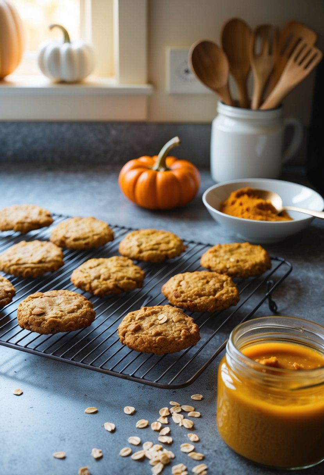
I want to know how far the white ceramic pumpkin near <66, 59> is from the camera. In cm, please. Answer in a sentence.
Along the camera's viewing axis, the white ceramic pumpkin near <66, 59> is 128.8 centimeters out.

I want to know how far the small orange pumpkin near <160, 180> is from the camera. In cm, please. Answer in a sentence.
Along the camera's viewing axis, the small orange pumpkin near <160, 180> is 117.4 centimeters out.

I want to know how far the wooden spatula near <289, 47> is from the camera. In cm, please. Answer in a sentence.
Along the camera's viewing axis, the wooden spatula near <289, 47> is 123.3 centimeters out.

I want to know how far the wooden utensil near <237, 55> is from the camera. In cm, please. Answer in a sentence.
Along the camera's viewing axis, the wooden utensil near <237, 55> is 125.1 centimeters out.

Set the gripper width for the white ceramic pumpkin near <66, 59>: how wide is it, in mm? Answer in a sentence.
The physical width of the white ceramic pumpkin near <66, 59> comes out to 91 millimeters.

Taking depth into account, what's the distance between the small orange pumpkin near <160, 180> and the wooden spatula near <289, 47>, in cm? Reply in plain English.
Straight-line distance, the small orange pumpkin near <160, 180> to the wooden spatula near <289, 47>: 29.2 centimeters.

